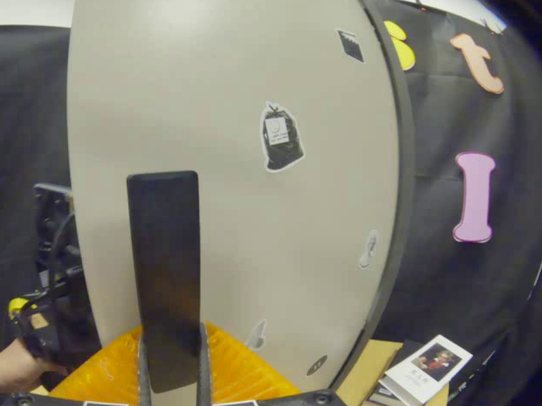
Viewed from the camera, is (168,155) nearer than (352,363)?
Yes

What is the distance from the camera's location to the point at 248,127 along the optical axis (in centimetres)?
16.1

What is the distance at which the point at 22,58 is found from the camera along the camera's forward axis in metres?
0.557

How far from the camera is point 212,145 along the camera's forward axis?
146 millimetres

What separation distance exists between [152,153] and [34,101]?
3.157 feet

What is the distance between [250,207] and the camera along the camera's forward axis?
170 mm

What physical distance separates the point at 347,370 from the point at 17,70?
1358mm

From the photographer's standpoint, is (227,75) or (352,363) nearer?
(227,75)

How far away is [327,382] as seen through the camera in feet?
1.329

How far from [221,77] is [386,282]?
370mm

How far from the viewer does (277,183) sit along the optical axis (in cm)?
18.4

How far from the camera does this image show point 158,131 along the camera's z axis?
0.123 meters

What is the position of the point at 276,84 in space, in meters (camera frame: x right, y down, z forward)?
(0.010, -0.089, 0.173)

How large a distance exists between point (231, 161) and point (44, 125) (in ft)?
3.080

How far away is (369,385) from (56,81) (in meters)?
1.501

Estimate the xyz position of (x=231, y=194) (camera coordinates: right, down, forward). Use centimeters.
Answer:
(-2.3, -0.5, 15.9)

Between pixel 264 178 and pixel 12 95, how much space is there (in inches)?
39.57

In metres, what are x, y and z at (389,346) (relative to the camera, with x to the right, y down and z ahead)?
(0.443, 0.495, 0.745)

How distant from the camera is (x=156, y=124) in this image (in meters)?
0.122

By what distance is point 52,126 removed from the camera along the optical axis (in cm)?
70.3
